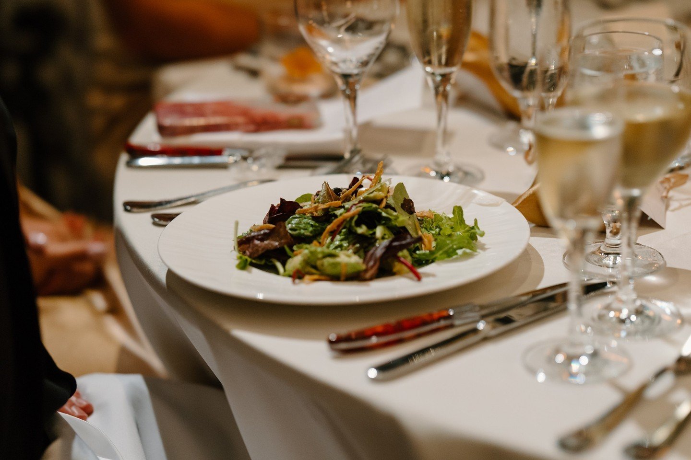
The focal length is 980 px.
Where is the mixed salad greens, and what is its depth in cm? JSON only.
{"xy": [354, 233], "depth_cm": 77.1}
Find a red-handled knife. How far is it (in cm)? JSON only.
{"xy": [435, 321], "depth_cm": 67.0}
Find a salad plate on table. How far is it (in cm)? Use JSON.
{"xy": [343, 241], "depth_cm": 76.7}
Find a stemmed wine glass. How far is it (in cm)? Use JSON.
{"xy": [576, 215], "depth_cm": 61.3}
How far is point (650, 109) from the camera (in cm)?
62.8
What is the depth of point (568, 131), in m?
0.595
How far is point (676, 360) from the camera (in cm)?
63.9
